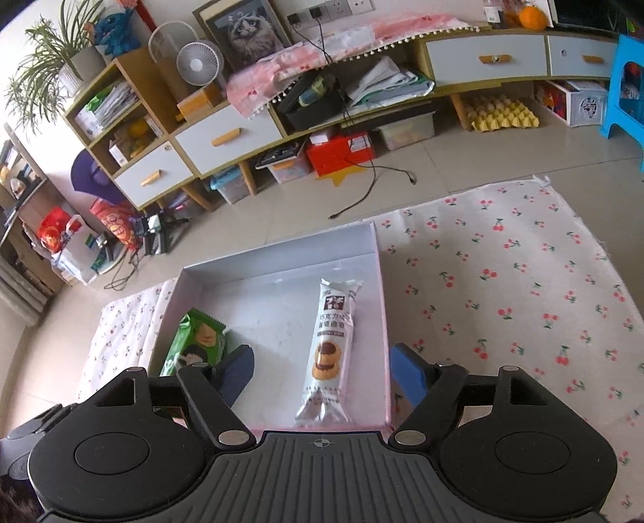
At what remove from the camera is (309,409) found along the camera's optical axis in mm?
224

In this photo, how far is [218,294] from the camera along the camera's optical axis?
0.372 meters

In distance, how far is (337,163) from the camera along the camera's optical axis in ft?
3.367

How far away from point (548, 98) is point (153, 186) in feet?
5.584

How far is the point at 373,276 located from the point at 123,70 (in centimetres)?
108.5

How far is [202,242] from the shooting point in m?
1.129

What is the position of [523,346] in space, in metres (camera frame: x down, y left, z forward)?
(0.057, -0.166, 0.204)

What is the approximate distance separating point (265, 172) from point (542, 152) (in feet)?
3.457

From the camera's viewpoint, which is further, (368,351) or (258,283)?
(258,283)

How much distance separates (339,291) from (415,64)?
976mm

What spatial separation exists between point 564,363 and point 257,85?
1.007 meters

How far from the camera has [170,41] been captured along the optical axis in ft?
2.531

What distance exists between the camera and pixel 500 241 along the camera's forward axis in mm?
272

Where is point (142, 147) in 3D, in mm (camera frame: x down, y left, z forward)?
(-542, 748, 996)

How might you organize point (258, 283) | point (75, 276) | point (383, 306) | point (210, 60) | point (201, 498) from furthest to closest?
point (75, 276), point (210, 60), point (258, 283), point (383, 306), point (201, 498)

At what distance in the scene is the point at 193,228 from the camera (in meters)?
1.224

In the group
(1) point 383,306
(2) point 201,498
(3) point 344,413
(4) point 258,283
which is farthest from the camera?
(4) point 258,283

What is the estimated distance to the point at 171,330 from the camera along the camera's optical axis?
1.051ft

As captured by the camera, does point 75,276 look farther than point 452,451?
Yes

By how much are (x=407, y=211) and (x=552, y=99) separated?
1.147 meters

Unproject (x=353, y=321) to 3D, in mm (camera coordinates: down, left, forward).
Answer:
(41, -28, 278)

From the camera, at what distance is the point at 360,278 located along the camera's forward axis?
310 mm

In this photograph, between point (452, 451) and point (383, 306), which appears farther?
point (383, 306)
